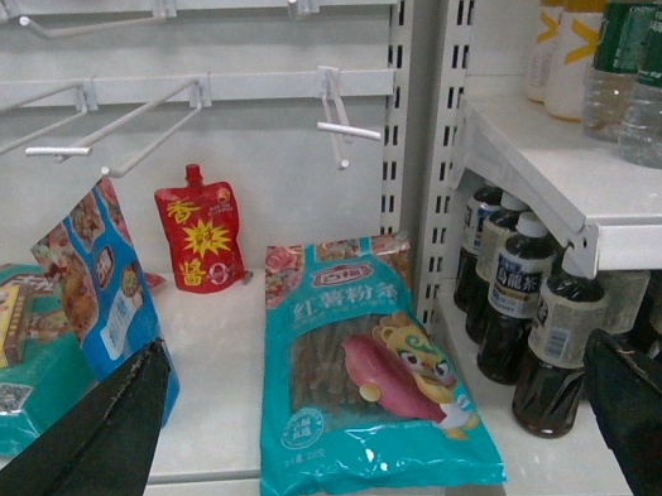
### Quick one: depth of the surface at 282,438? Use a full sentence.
The surface at 282,438 has a depth from the camera of 44.9 cm.

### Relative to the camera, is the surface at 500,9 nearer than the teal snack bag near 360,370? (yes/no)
no

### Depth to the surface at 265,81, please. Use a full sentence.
The surface at 265,81 is at a depth of 58.5 cm.

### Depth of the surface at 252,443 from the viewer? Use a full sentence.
The camera sees the surface at 252,443 at a depth of 46.6 cm.

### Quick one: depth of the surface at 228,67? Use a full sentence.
The estimated depth of the surface at 228,67 from the camera is 59.2 cm.

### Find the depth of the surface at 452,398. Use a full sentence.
The surface at 452,398 appears at a camera distance of 47.4 cm.

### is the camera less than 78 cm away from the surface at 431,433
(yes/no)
yes

